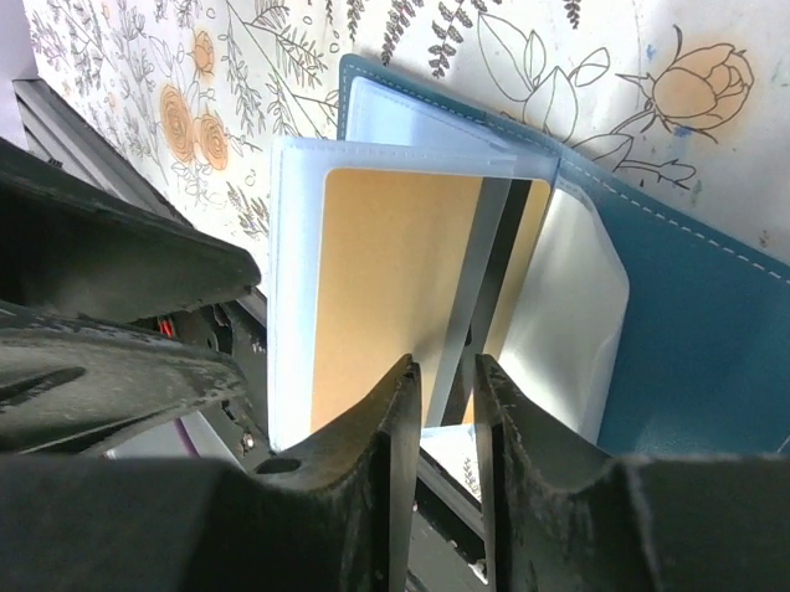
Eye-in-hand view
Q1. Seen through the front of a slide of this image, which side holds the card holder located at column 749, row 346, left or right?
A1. right

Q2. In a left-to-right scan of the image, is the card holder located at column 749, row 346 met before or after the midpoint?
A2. after

